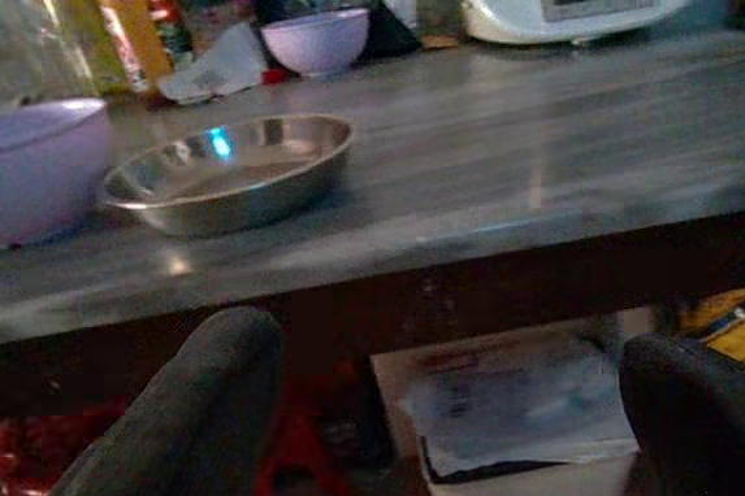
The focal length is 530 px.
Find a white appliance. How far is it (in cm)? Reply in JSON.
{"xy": [522, 22], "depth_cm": 57.6}
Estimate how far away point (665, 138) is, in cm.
31.2
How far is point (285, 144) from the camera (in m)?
0.351
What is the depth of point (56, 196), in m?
0.291
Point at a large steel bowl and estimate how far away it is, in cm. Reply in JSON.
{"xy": [226, 178], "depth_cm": 33.7}
